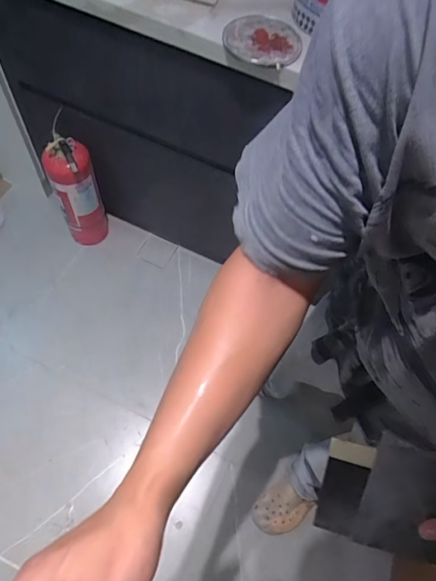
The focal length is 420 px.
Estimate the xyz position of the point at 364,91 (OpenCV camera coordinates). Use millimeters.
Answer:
(85, -116, 246)

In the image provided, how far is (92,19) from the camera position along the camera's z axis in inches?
38.05

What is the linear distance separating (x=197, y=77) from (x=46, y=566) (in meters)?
0.877

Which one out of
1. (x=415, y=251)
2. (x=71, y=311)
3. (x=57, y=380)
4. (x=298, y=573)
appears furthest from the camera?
(x=71, y=311)

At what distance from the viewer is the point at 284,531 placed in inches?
47.08

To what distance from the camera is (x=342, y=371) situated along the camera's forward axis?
0.670m

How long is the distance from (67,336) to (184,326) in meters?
0.410

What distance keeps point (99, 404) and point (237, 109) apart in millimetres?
956

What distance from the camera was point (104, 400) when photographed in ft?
4.384

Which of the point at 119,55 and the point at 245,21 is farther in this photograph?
the point at 119,55

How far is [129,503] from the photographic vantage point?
0.307m

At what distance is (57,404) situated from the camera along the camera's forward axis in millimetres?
1326

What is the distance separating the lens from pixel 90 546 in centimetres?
28.7

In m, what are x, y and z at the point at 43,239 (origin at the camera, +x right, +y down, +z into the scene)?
(-0.670, -0.195, 1.628)

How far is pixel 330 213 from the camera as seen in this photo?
30.8 cm

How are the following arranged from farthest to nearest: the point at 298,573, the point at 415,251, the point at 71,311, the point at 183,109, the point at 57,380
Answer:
the point at 71,311
the point at 57,380
the point at 298,573
the point at 183,109
the point at 415,251

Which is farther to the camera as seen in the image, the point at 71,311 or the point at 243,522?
the point at 71,311

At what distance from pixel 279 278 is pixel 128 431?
107.2cm

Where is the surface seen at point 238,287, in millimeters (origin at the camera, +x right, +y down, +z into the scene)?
(19, -2, 378)

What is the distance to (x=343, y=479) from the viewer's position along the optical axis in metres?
0.420

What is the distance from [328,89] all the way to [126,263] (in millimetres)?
1407

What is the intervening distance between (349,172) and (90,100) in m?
1.080

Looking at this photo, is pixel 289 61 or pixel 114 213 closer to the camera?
pixel 289 61
